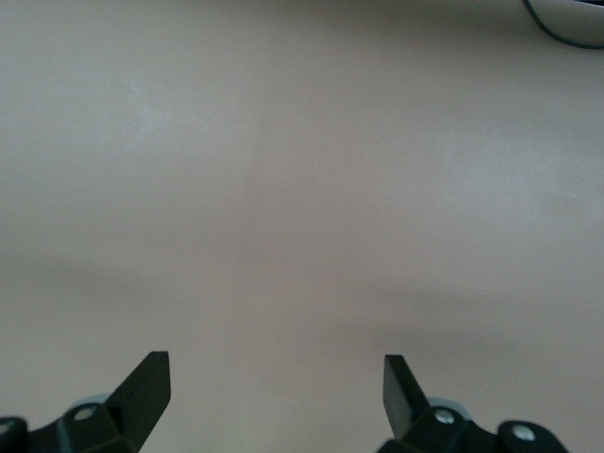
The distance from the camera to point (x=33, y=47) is 0.541 meters.
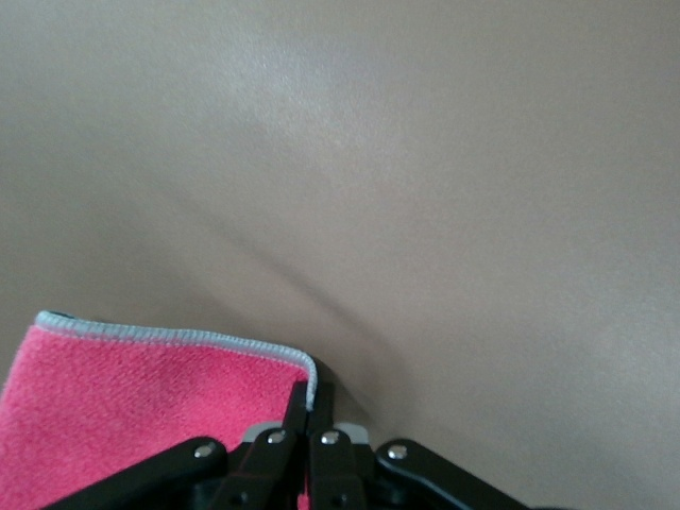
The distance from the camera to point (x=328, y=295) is 0.162 meters.
